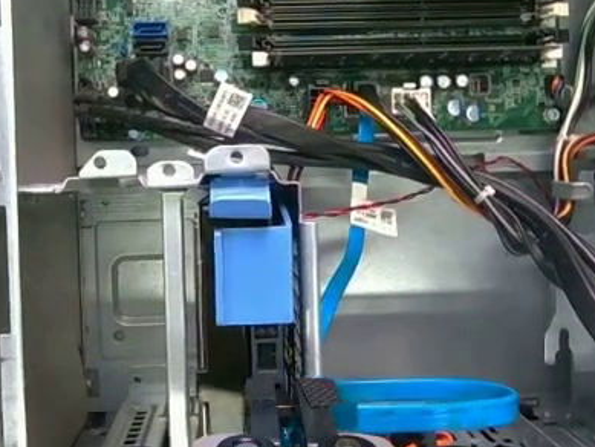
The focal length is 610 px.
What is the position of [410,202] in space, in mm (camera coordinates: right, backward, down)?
(60, -329, -11)

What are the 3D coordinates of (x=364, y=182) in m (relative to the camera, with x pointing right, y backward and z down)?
(0.029, -0.264, -0.018)

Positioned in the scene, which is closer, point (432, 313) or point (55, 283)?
point (55, 283)

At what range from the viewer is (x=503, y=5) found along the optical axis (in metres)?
0.300

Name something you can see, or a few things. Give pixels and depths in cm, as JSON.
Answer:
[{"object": "disk", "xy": [248, 276], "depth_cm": 16.2}]

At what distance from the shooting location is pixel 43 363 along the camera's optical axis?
0.228 meters

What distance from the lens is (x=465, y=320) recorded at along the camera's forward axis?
336 mm

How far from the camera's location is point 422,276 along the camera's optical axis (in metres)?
0.332

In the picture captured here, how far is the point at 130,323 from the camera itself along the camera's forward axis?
1.023 feet

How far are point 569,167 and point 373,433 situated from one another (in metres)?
0.185

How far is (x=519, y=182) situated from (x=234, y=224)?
0.208 metres

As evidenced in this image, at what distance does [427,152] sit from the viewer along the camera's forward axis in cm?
25.3

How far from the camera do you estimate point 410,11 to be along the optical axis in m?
0.294

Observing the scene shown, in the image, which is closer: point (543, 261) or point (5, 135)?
point (5, 135)

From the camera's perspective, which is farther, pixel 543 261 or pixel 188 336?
pixel 543 261

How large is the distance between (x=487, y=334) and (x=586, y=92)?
13.4 cm

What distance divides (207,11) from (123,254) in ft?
0.428

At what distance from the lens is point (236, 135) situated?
0.770 ft
